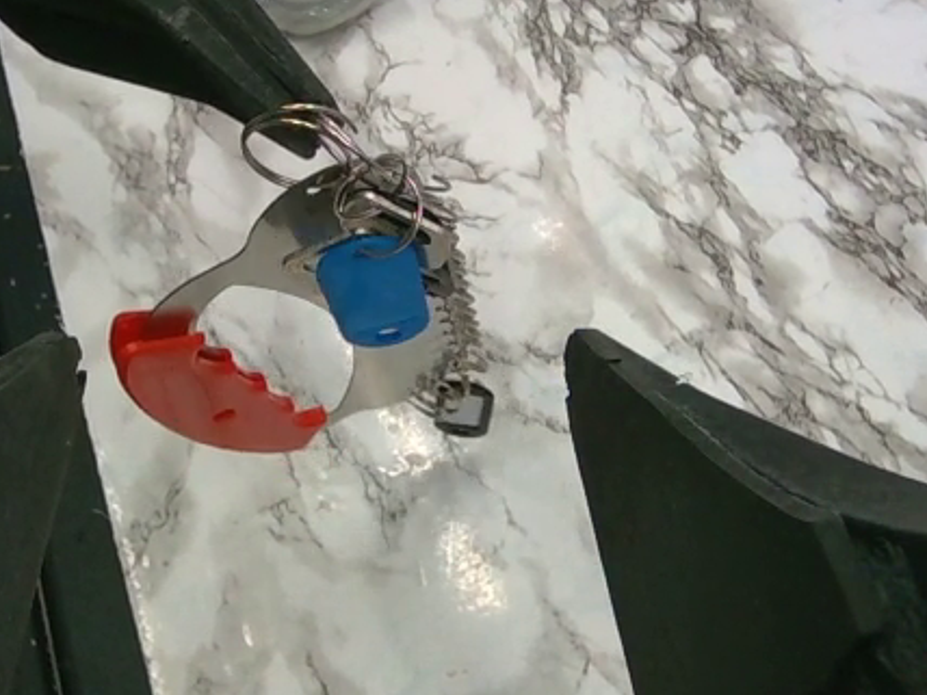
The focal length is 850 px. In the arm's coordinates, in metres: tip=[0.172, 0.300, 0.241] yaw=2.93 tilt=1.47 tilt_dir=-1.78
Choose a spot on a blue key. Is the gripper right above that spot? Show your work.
Blue key: at (377, 302)
Going straight down, the gripper lands at: (361, 610)
Offset right in the picture: about 0.010 m
Offset up in the picture: about 0.024 m
Picture right, in the arm's axes = (cos(yaw), sin(yaw)) = (cos(2.93), sin(2.93)) = (-0.978, 0.210)
Picture up, in the arm's axes = (-sin(yaw), cos(yaw)) = (-0.210, -0.978)
Move = offset right * picture right + offset up * picture up = 0.010 * (-0.978, 0.210) + 0.024 * (-0.210, -0.978) = (-0.015, -0.021) m
New position = tip + move = (0.172, 0.300) + (-0.015, -0.021) = (0.157, 0.279) m
Distance to move = sqrt((-0.015)^2 + (-0.021)^2) = 0.026 m
Lined up (within 0.02 m)? 0.026 >= 0.02, so no
